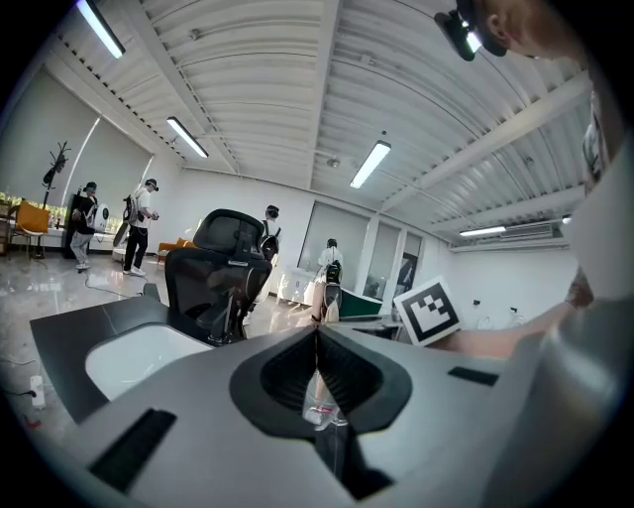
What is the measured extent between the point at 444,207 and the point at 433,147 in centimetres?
183.0

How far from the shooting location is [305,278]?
10.616ft

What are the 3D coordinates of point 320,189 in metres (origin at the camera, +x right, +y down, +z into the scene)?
(0.081, -1.616, 3.561)

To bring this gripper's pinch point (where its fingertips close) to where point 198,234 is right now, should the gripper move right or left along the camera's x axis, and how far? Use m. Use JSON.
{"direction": "left", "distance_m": 0.469}

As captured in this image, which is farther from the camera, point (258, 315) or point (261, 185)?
point (261, 185)

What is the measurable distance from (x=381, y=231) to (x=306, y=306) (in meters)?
2.841

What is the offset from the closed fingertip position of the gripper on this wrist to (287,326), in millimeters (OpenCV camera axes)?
(-461, 1077, 2036)

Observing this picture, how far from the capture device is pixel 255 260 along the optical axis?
2.167 feet

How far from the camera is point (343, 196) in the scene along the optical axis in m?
3.637

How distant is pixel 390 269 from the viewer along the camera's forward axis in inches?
158.69

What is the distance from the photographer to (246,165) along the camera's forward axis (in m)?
3.165

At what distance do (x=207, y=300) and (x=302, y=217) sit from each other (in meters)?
3.370

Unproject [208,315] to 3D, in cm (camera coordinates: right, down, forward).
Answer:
(-26.8, 15.2, 30.7)

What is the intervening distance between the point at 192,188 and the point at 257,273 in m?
4.437

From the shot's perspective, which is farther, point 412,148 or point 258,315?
point 258,315

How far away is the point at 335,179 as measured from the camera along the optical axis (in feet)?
10.043

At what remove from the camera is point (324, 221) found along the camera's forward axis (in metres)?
3.863

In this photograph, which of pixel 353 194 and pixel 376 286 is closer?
pixel 353 194

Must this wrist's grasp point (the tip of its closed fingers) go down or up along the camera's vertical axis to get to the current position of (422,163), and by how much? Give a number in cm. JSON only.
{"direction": "up", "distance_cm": 144.9}

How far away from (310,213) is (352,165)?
181.2cm

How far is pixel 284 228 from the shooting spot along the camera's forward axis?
3635mm

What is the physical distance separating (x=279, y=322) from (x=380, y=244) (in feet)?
10.716

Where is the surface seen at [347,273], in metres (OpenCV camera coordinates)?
(0.801, 0.528, 3.925)

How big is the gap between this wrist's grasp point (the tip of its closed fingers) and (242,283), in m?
0.675

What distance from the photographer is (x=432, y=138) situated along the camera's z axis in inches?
52.49

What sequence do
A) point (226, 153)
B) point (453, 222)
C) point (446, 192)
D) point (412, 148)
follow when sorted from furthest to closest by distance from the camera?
1. point (453, 222)
2. point (226, 153)
3. point (446, 192)
4. point (412, 148)

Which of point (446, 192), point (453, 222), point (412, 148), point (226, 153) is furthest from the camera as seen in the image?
point (453, 222)
